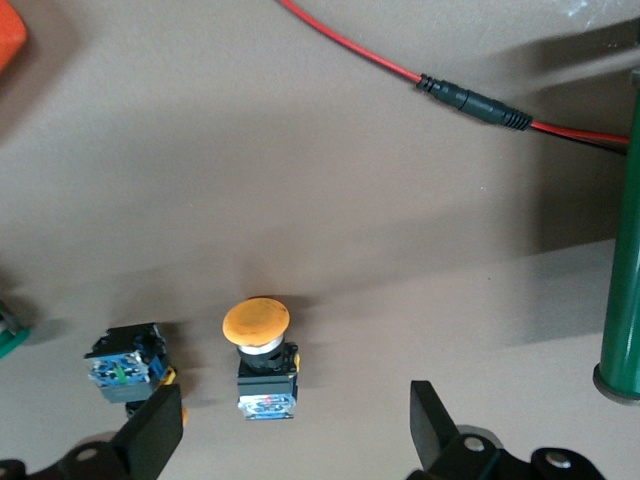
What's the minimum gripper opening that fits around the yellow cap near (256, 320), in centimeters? Around 3.9 cm
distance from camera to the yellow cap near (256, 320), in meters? Around 0.225 m
